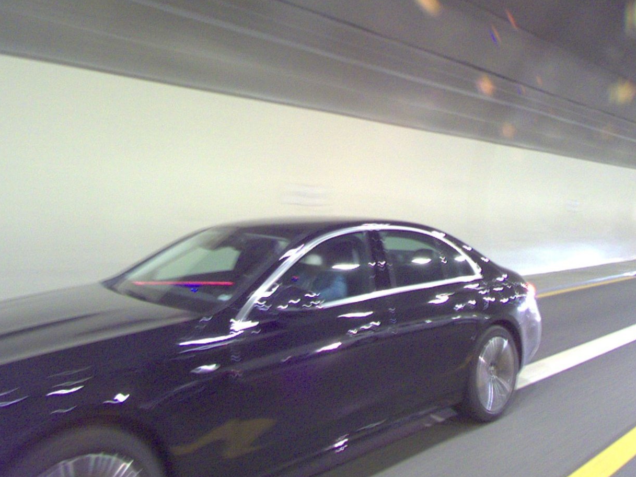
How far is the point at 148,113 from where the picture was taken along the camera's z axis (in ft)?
21.1

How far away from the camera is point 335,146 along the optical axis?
8.61 metres

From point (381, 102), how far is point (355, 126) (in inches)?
24.9

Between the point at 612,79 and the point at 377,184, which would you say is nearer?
the point at 377,184

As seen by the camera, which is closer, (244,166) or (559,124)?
(244,166)

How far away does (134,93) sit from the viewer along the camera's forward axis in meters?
6.23

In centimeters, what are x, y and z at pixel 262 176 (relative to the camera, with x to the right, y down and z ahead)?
(-84, -90, 779)

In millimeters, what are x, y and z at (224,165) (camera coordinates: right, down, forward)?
(-1330, -1007, 7328)

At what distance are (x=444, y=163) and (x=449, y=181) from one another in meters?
0.44

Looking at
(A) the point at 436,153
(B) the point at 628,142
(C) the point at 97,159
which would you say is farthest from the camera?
(B) the point at 628,142

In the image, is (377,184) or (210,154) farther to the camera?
(377,184)

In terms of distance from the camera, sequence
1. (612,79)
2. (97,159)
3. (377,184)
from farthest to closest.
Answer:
(612,79), (377,184), (97,159)

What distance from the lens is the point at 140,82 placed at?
6.27 metres

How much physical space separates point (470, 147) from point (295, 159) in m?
4.70

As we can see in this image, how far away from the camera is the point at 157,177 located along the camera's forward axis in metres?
6.72

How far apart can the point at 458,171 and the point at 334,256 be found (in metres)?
8.41

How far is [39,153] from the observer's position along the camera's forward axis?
578 centimetres

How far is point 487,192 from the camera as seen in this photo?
11862 mm

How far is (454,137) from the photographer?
10.5 m

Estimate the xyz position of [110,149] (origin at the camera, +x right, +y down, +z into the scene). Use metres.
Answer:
(-2.55, -1.05, 6.28)

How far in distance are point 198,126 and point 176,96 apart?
499mm

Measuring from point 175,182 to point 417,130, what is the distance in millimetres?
4931

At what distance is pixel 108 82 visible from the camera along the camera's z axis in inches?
237
